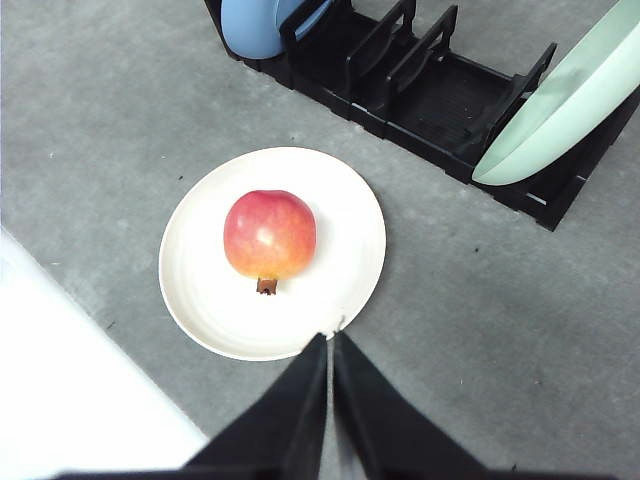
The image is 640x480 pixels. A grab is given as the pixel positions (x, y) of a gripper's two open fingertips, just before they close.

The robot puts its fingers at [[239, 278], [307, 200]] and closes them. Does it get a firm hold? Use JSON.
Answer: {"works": true}

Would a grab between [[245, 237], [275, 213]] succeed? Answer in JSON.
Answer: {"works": false, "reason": "too_narrow"}

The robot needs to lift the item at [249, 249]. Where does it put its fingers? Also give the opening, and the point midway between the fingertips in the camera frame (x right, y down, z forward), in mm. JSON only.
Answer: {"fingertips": [[231, 271], [306, 199]], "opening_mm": 90, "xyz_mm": [-51, -4, 389]}

